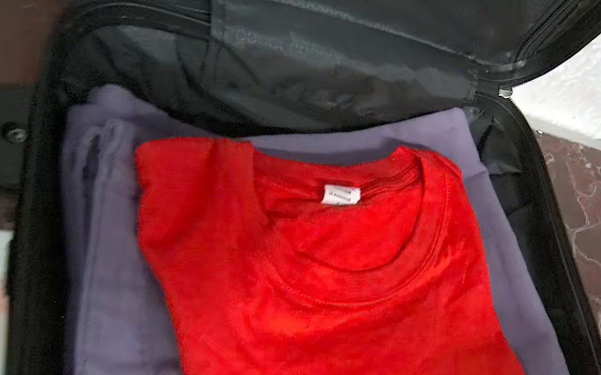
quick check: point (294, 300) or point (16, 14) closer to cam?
point (294, 300)

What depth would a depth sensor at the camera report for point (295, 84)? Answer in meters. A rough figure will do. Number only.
0.35

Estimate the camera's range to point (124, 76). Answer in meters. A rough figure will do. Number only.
0.31

